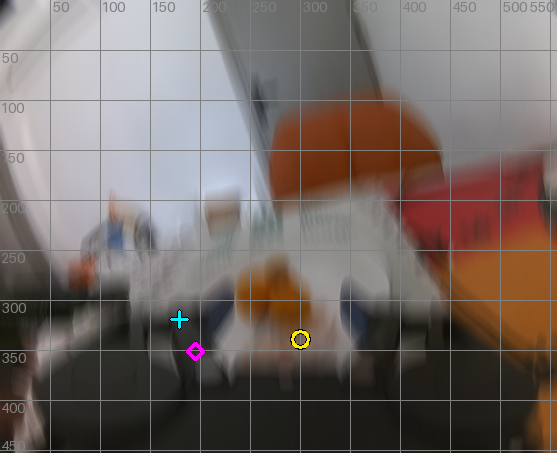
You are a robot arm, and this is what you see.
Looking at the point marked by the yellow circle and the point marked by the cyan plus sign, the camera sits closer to the point marked by the cyan plus sign.
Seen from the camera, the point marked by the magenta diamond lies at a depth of six centimetres.
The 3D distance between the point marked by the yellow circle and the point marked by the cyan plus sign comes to thirteen centimetres.
